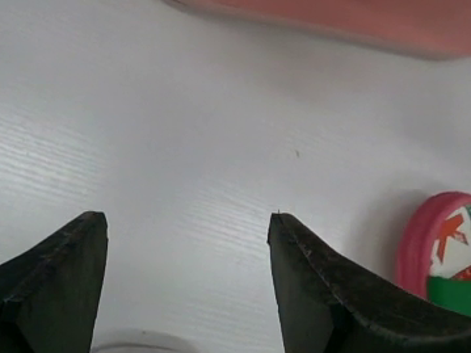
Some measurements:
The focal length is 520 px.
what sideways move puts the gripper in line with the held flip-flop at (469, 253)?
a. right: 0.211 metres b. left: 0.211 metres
a. right: 0.211 metres
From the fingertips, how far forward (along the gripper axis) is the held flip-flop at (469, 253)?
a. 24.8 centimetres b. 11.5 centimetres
b. 11.5 centimetres
